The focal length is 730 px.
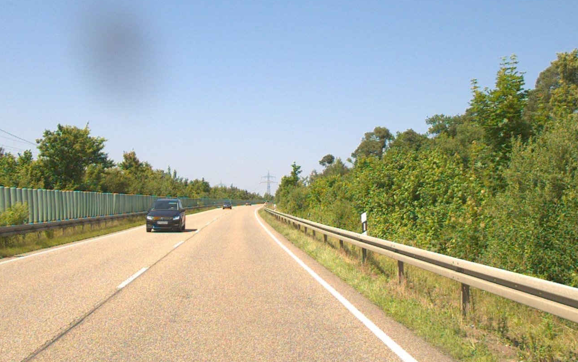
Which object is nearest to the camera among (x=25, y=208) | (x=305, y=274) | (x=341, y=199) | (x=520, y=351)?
(x=520, y=351)

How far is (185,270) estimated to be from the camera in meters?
16.4

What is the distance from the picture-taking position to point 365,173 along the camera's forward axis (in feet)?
121

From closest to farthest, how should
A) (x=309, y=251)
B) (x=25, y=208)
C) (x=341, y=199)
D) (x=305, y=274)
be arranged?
(x=305, y=274)
(x=309, y=251)
(x=25, y=208)
(x=341, y=199)

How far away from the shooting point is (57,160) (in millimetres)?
48553

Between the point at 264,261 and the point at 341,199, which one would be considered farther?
the point at 341,199

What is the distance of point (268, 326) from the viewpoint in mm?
8966

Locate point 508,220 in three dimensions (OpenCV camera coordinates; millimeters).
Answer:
(4702, 808, 15891)

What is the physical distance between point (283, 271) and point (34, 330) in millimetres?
8240

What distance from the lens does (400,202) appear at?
95.1ft

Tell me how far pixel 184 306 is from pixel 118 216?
110 ft

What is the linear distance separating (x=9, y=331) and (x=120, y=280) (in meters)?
5.68

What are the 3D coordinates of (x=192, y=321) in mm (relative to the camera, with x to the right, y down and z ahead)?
(-1231, 1714, 9257)

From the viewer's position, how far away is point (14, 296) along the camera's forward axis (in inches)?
456

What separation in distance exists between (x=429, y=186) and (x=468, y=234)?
745 centimetres

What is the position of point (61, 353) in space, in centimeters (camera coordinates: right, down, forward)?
(-227, 164, 713)

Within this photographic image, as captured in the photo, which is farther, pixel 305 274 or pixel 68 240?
pixel 68 240

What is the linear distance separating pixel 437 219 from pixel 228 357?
1734cm

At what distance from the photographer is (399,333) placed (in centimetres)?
868

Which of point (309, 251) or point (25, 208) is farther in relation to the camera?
point (25, 208)

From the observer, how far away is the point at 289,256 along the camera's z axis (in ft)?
69.0

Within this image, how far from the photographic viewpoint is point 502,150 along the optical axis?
58.5 ft

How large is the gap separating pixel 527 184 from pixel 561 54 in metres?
59.7
